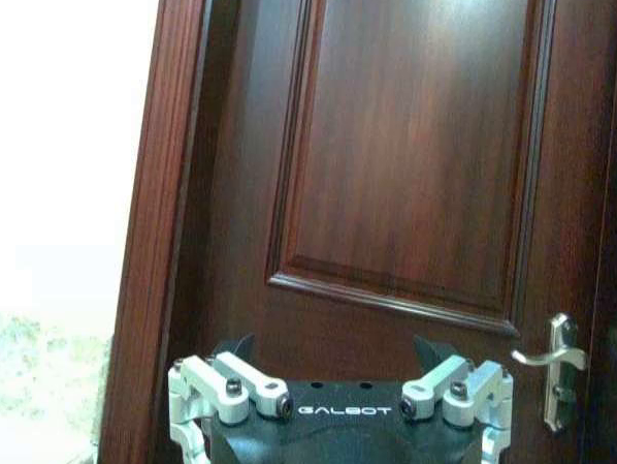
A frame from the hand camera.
Prompt: the depth at the spot at pixel column 607, row 23? Reply in plain English.
Response: Depth: 569 mm.

Prompt: Tell me how far into the scene the spot at pixel column 576, row 266 sits, measured from the camera. Reply in plain English.
Response: 554 mm or so.

Prompt: Checking: how far is the spot at pixel column 261, row 62 from my camera right now? Reply in plain English.
Response: Its depth is about 604 mm.

Prompt: What is the distance between the camera and the spot at pixel column 551, row 239? Reply in plain English.
Response: The depth is 559 mm.

